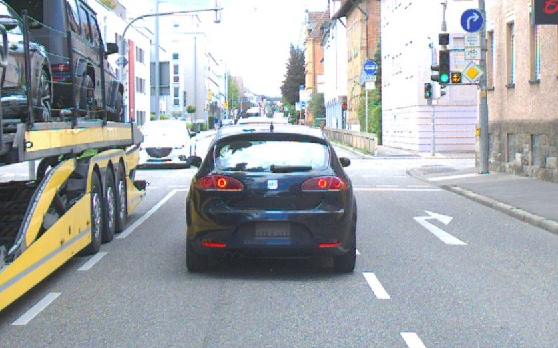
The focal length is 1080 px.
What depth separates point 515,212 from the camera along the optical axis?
17.6m

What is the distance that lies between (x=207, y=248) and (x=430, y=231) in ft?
17.9

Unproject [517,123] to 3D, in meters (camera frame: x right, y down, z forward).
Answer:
(5.71, -1.16, 25.62)

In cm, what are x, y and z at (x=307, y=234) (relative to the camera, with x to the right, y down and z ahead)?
(26, 53, 987)

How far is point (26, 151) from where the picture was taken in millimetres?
9275

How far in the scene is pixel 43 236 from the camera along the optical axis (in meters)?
9.59

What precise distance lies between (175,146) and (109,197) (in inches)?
755

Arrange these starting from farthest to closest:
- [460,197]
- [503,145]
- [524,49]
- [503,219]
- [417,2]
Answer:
[417,2] → [503,145] → [524,49] → [460,197] → [503,219]

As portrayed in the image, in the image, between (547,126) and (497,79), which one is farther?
(497,79)

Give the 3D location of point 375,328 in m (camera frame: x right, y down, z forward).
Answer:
(0.72, 1.10, 8.11)

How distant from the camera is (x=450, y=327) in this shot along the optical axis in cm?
810

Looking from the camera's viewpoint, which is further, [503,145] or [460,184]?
[503,145]

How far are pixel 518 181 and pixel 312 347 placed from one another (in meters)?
16.6

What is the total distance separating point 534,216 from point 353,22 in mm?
57716

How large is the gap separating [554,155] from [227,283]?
1378 cm

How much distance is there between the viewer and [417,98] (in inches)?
1693

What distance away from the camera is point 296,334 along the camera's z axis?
778cm

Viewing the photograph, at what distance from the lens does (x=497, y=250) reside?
12900mm

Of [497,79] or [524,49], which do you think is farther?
[497,79]

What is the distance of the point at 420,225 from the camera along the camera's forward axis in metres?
15.9

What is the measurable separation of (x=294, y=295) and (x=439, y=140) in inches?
1330

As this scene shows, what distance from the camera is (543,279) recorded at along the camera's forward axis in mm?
10607

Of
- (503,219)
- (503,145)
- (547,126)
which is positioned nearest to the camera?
(503,219)
